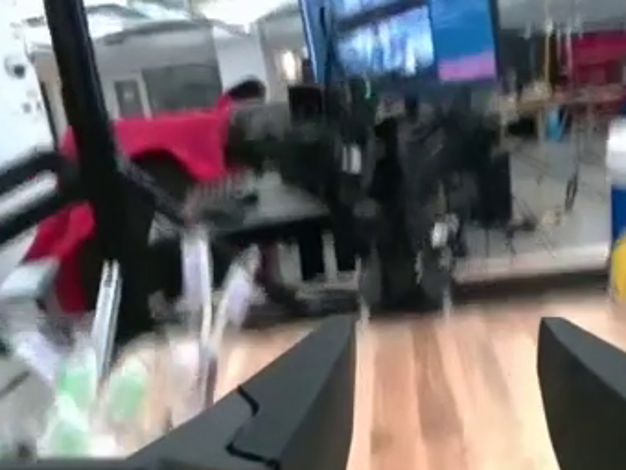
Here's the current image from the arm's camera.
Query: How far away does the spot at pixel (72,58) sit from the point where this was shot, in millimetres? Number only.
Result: 751
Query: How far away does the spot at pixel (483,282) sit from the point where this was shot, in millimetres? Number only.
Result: 796
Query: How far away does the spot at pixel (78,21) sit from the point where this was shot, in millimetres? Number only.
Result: 746
